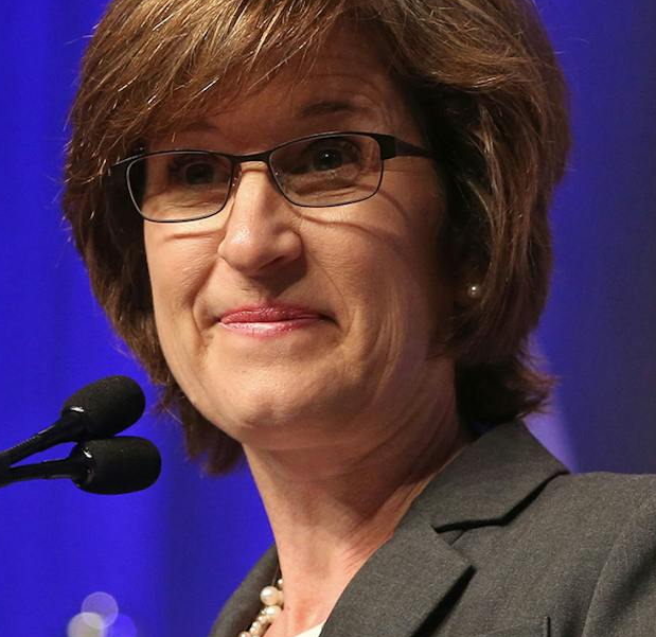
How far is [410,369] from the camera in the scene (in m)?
2.98

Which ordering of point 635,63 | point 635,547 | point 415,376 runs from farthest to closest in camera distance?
point 635,63 → point 415,376 → point 635,547

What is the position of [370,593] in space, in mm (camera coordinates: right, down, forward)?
(28, 178, 2789)

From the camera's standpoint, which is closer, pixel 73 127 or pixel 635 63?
pixel 73 127

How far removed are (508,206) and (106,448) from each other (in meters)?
0.33

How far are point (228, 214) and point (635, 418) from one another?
3821 millimetres

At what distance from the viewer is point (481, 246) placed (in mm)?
3104

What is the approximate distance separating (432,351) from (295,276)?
16 cm

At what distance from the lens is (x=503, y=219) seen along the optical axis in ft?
9.93

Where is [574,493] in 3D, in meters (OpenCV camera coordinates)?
(0.16, 0.11, 2.75)

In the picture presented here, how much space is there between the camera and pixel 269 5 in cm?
294

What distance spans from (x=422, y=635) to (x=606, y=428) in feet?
13.6

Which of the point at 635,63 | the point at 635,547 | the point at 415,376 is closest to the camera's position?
the point at 635,547

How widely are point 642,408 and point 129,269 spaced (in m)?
3.36

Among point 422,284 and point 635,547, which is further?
point 422,284

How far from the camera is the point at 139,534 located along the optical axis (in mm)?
7842

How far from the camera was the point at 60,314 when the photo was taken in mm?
8216

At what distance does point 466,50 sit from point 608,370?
3849 mm

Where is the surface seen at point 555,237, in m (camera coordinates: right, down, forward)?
(0.38, -0.13, 7.12)

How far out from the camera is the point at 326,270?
9.63ft

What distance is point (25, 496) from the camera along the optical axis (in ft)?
26.9

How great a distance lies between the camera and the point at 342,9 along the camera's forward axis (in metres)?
2.98
